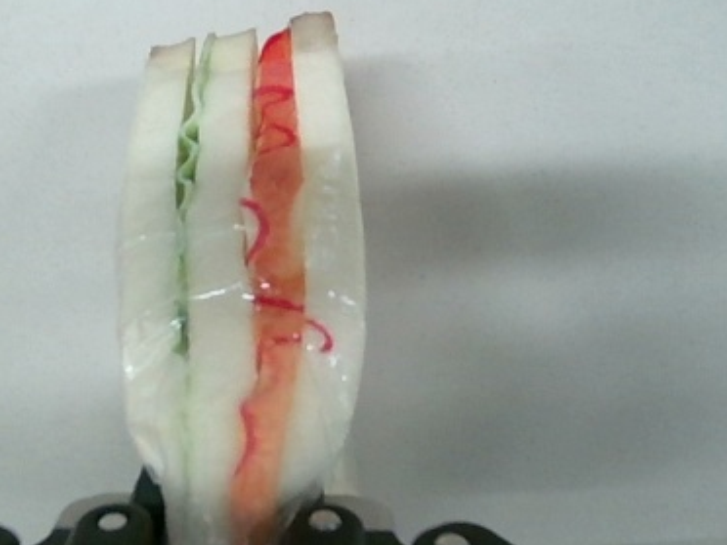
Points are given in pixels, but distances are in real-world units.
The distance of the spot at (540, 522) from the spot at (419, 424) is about 60 millimetres.
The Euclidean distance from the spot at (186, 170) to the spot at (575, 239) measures 149 millimetres.
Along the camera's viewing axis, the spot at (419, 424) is 274 millimetres out.
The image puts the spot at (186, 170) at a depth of 153 millimetres.
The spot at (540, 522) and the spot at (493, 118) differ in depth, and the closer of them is the spot at (493, 118).
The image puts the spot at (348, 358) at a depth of 138 millimetres.
